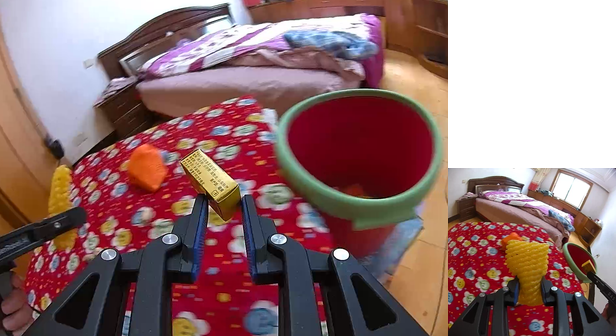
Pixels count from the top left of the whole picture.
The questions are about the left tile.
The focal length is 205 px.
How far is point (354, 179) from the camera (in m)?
0.378
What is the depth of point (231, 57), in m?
1.108
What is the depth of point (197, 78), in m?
1.212
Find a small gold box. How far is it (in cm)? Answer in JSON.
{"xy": [212, 181], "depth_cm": 11.5}
